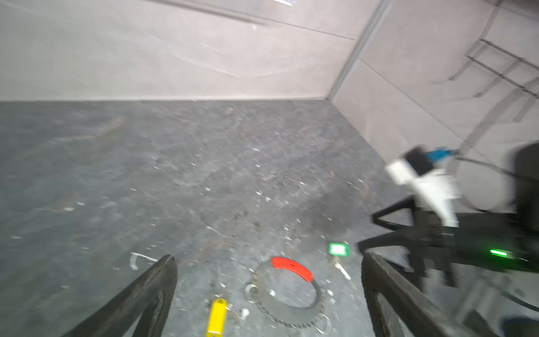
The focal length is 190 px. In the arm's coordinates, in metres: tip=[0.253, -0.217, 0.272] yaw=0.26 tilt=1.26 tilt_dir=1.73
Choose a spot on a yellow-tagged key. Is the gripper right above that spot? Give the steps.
Yellow-tagged key: at (217, 314)
Where the gripper would land: (216, 329)
Offset right in the image ≈ -0.001 m
Offset up in the image ≈ 0.016 m
Image right, in the arm's axes = (cos(yaw), sin(yaw)) = (cos(0.26), sin(0.26)) = (0.966, 0.257)
Image up, in the arm's axes = (-sin(yaw), cos(yaw)) = (-0.257, 0.966)
Move = offset right × image right + offset up × image up = -0.001 × (0.966, 0.257) + 0.016 × (-0.257, 0.966) = (-0.005, 0.015) m
Target = tip + move = (0.253, -0.217) + (-0.005, 0.015) = (0.248, -0.202) m
Length of the move = √((-0.005)² + 0.015²) = 0.016 m
Lined up (within 0.02 m)? 0.016 < 0.02, so yes
